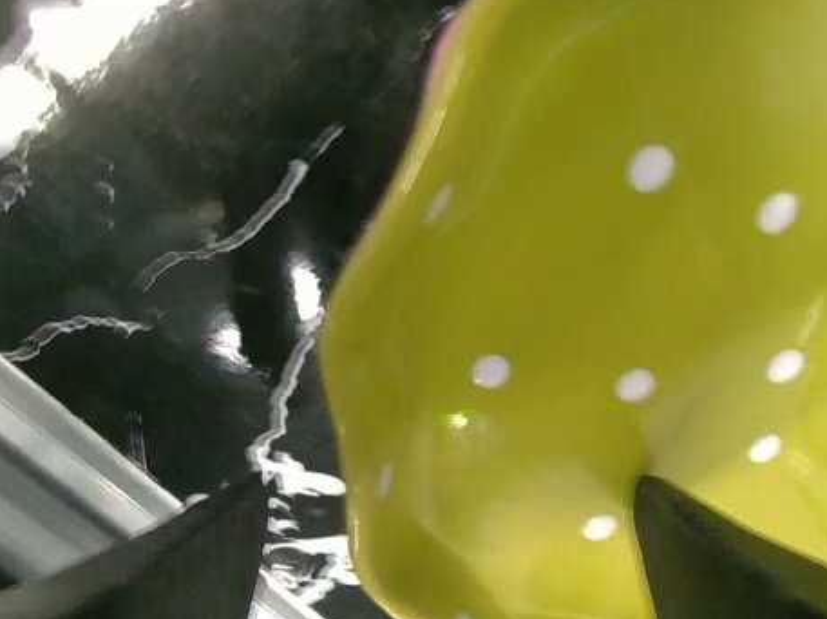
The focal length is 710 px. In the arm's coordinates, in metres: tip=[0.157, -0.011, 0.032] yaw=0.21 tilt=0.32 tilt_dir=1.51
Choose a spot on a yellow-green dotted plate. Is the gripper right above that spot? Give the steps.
Yellow-green dotted plate: at (704, 234)
Spot straight below the gripper: (455, 494)
Offset right in the image ≈ 0.044 m
Offset up in the image ≈ 0.055 m
Image right, in the arm's axes = (cos(yaw), sin(yaw)) = (cos(0.21), sin(0.21)) = (0.978, 0.208)
Image up, in the arm's axes = (-sin(yaw), cos(yaw)) = (-0.208, 0.978)
Move = offset right · image right + offset up · image up = 0.044 · (0.978, 0.208) + 0.055 · (-0.208, 0.978) = (0.032, 0.063) m
Goal = tip + move = (0.157, -0.011) + (0.032, 0.063) = (0.189, 0.052) m
Length of the move = √(0.032² + 0.063²) = 0.071 m
Lined up (within 0.02 m)? 0.071 ≥ 0.02, so no
